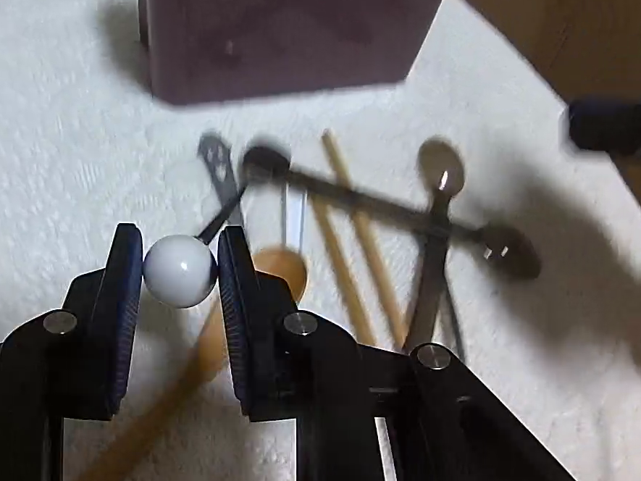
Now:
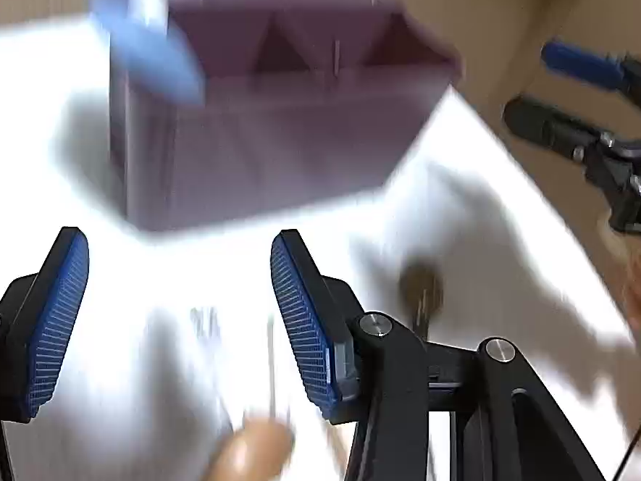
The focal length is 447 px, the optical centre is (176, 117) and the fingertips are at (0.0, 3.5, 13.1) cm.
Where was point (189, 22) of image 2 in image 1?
out of view
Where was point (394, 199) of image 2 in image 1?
[414, 91]
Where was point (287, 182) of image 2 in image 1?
[306, 68]
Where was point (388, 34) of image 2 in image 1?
out of view
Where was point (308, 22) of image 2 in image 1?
out of view
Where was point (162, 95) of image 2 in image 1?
out of view
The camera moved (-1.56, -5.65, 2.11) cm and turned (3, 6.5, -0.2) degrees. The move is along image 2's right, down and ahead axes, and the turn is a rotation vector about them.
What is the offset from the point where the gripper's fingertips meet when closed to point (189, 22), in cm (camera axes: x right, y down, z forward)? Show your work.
Same point in image 1: out of view, so can't triangulate
Depth by eye ~ 22.6 cm
Right of the camera = (x - centre x) * depth / focal length = (189 - 176) * 22.6 / 447 = 0.7 cm
Down from the camera = (y - centre y) * depth / focal length = (22 - 117) * 22.6 / 447 = -4.8 cm
Offset = (right, down, depth) - fingertips = (0.7, -4.8, 22.6) - (0.0, 3.5, 13.1) = (0.7, -8.3, 9.5) cm
Would the fingertips close on that exact spot? no
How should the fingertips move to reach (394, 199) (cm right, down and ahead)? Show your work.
Same point in image 1: (414, 91)
Lens distortion: too large to triangulate
Depth by eye ~ 27.3 cm
Right of the camera ~ 14.7 cm
Down from the camera ~ 5.6 cm
Offset = (right, down, depth) - fingertips = (14.7, 5.6, 27.3) - (0.0, 3.5, 13.1) = (14.7, 2.1, 14.2) cm
Would the fingertips close on that exact spot? no
